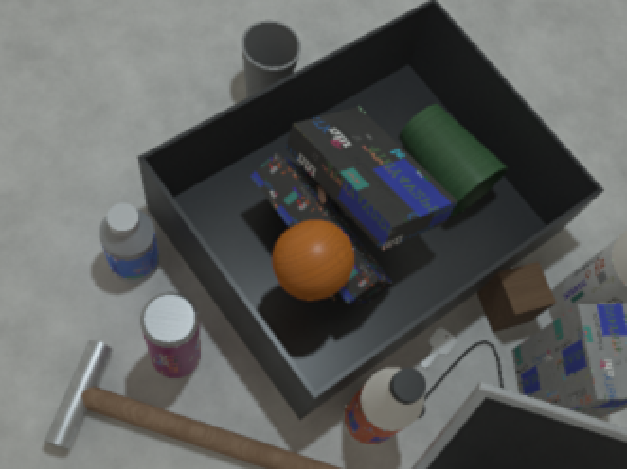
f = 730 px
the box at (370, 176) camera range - 75.7 cm.
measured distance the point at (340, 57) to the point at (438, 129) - 13.9 cm.
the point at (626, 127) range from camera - 98.8 cm.
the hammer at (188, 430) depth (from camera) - 72.6 cm.
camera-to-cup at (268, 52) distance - 89.7 cm.
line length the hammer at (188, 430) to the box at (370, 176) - 32.0 cm.
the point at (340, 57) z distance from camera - 83.6 cm.
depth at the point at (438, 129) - 84.9 cm.
